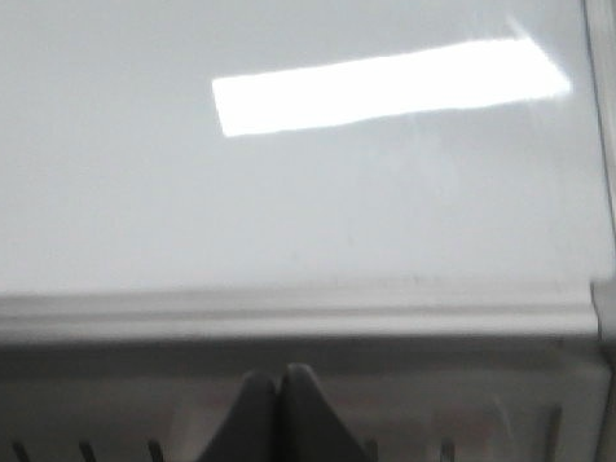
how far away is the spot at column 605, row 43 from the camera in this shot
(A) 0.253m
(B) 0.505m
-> (A) 0.253m
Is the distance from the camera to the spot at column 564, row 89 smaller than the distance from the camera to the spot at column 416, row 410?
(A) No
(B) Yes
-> (B) Yes
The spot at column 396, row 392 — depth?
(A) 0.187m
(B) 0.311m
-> (B) 0.311m
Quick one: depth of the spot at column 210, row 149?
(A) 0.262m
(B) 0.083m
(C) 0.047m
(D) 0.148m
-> (A) 0.262m
